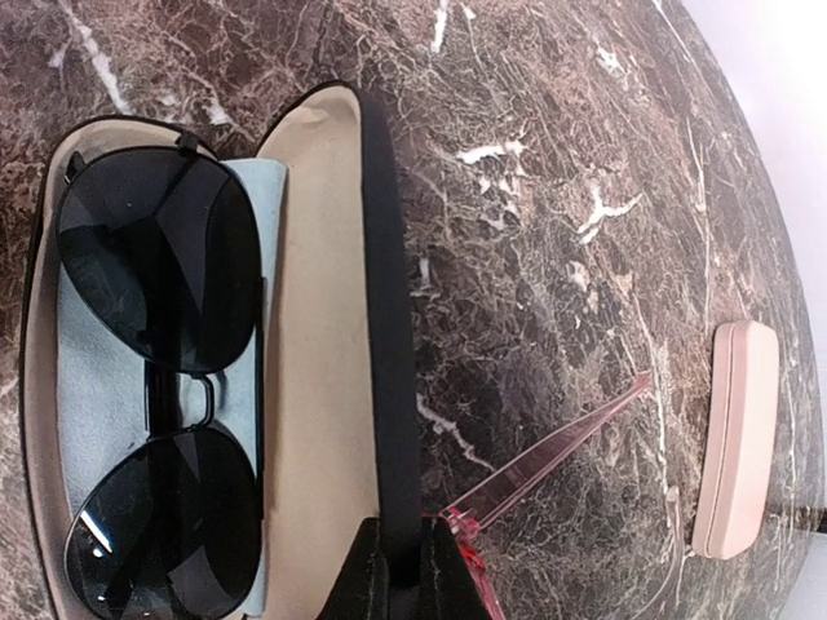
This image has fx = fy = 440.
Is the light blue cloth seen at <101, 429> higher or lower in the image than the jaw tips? Higher.
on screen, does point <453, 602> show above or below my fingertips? Below.
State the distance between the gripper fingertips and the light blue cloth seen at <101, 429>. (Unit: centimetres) 8.3 cm.
